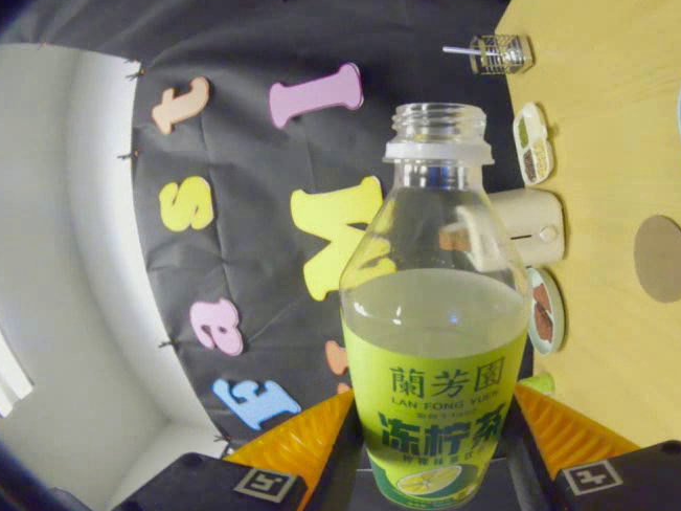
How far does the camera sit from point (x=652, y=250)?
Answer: ~25.4 cm
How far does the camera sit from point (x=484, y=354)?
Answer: ~7.6 cm
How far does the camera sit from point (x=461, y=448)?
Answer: ~8.7 cm
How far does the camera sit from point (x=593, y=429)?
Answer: ~6.9 cm
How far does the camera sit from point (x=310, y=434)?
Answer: ~9.9 cm
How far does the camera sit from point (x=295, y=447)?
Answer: ~9.1 cm
